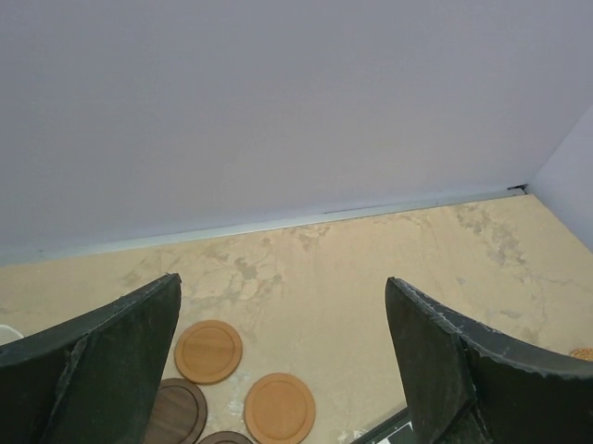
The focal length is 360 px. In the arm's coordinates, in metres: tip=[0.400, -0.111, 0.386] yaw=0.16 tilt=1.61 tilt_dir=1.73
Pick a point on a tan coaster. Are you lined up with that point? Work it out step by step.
Tan coaster: pixel (279, 402)
Spot straight below the gripper: below the image
Gap right in the image ~ 0.026 m
Gap up in the image ~ 0.072 m
Image right, in the arm's axes = (cos(yaw), sin(yaw)) = (cos(0.16), sin(0.16)) = (0.987, 0.159)
Image up, in the arm's axes = (-sin(yaw), cos(yaw)) = (-0.159, 0.987)
Move = gap right * image right + gap up * image up = 0.026 * (0.987, 0.159) + 0.072 * (-0.159, 0.987) = (0.014, 0.075) m
Target = tip + move = (0.400, -0.111) + (0.014, 0.075) = (0.414, -0.036) m
Distance to move = sqrt(0.014**2 + 0.075**2) = 0.076 m
Lined up (within 0.02 m)? 0.076 >= 0.02, so no
